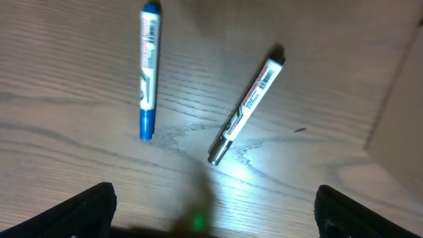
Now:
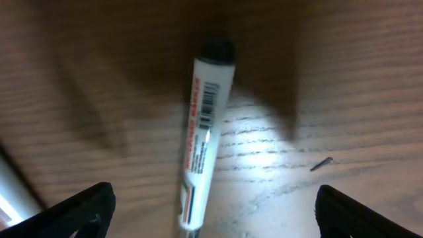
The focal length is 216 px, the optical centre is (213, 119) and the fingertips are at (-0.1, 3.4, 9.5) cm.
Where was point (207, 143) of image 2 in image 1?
[258, 95]
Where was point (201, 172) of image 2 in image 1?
[249, 108]
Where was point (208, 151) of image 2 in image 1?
[257, 99]
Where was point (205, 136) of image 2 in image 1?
[259, 91]
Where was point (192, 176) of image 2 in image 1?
[244, 109]
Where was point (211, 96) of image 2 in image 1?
[269, 75]
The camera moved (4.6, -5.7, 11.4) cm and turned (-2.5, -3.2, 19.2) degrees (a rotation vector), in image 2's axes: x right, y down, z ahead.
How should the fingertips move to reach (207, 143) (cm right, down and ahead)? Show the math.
Match in image 1: (258, 95)
Lens distortion: small
With the camera's turn undone = (258, 95) rotated by (2.5, 3.2, -19.2) degrees = (259, 69)
Parallax in y = 69 - 143 = -74 px
Pixels from centre = 69 - 119 = -50 px
Depth = (focal length * move down - pixels from centre * move ahead) / parallax = (216 * (-5.7) - (-50) * 11.4) / (-74) = (-1231.2 - (-570)) / (-74) = -661.2 / (-74) = 8.9 cm
Right of the camera = (x - centre x) * depth / focal length = (207 - 213) * 8.9 / 216 = -0.2 cm
Down from the camera = (y - centre y) * depth / focal length = (143 - 119) * 8.9 / 216 = 1.0 cm
Offset = (right, down, depth) - fingertips = (-0.2, 1.0, 8.9) - (-0.1, 3.4, 9.5) = (-0.1, -2.4, -0.6) cm
Would closing now pinch that exact spot? no
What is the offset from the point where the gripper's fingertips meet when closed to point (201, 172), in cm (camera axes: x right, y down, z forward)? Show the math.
Match in image 1: (249, 108)
Lens distortion: small
With the camera's turn undone = (249, 108) rotated by (2.5, 3.2, -19.2) degrees = (254, 85)
Parallax in y = 85 - 172 = -87 px
Pixels from centre = 85 - 119 = -34 px
Depth = (focal length * move down - pixels from centre * move ahead) / parallax = (216 * (-5.7) - (-34) * 11.4) / (-87) = (-1231.2 - (-387.6)) / (-87) = -843.6 / (-87) = 9.7 cm
Right of the camera = (x - centre x) * depth / focal length = (201 - 213) * 9.7 / 216 = -0.5 cm
Down from the camera = (y - centre y) * depth / focal length = (172 - 119) * 9.7 / 216 = 2.4 cm
Offset = (right, down, depth) - fingertips = (-0.5, 2.4, 9.7) - (-0.1, 3.4, 9.5) = (-0.4, -1.0, 0.2) cm
Would closing now pinch that exact spot? maybe
